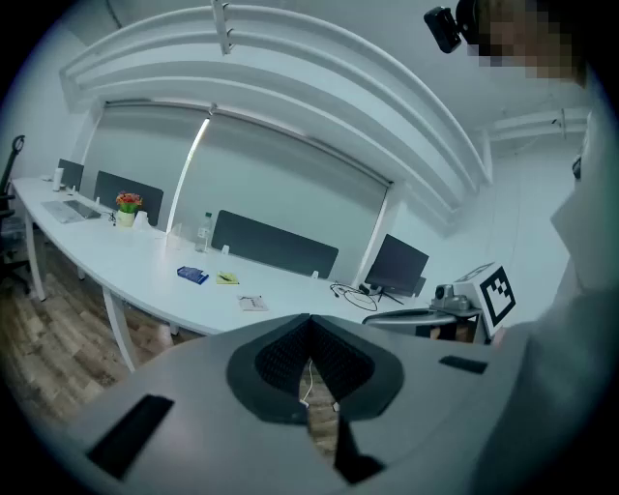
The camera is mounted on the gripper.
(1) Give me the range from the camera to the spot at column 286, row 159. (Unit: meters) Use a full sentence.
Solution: The z-distance from the camera to the spot at column 286, row 159 is 1.061 meters.
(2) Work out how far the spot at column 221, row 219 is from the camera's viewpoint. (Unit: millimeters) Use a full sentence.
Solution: Relative to the camera, the spot at column 221, row 219 sits at a depth of 768 millimeters.
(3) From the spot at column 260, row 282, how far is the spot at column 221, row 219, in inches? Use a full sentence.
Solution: The vector from the spot at column 260, row 282 to the spot at column 221, row 219 has a length of 17.4 inches.
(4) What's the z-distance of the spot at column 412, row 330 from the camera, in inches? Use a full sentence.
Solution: The z-distance from the camera to the spot at column 412, row 330 is 5.0 inches.
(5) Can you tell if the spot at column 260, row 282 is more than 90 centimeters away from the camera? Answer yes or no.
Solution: No
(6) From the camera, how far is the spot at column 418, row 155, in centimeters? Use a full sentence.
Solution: In this image, the depth of the spot at column 418, row 155 is roughly 95.1 centimeters.
